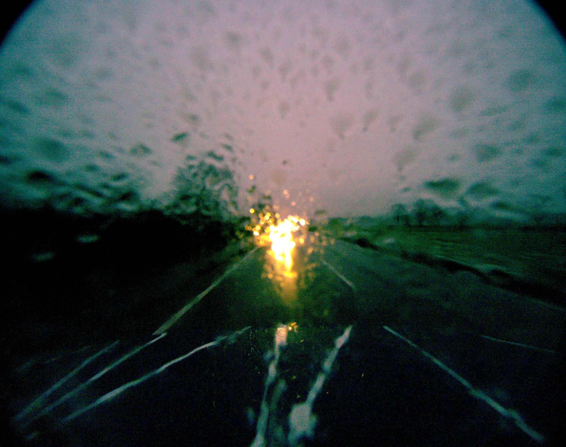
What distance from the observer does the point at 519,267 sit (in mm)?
11131

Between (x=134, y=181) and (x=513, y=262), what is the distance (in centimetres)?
2186

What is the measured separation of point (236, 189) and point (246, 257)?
51.9 ft

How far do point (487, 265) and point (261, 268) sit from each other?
517 inches

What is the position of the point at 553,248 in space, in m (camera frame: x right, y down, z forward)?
(25.16, 2.14, 18.57)

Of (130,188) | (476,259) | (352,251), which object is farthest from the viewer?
(476,259)

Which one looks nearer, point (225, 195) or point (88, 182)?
point (88, 182)

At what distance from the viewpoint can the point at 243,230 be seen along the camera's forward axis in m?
30.1

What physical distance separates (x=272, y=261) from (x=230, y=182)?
17467mm

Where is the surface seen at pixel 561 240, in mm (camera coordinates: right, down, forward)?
(38067, 1993, 27261)

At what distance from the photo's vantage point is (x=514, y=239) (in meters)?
28.9

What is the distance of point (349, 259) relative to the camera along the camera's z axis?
29.6ft

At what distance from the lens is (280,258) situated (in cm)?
949

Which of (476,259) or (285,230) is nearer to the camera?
(476,259)

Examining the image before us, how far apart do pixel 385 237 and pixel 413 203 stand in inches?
1358

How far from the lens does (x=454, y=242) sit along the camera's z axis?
2504 centimetres

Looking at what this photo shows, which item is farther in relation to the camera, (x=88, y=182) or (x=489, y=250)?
(x=489, y=250)

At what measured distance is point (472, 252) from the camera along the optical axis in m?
16.8

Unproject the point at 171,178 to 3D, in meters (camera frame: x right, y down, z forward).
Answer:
(-13.25, -5.54, 23.40)

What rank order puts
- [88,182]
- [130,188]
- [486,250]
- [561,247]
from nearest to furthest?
[88,182] < [130,188] < [486,250] < [561,247]

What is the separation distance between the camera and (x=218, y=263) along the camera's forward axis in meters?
9.60

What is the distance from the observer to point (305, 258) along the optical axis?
30.2 ft

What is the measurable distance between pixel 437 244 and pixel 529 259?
9034mm
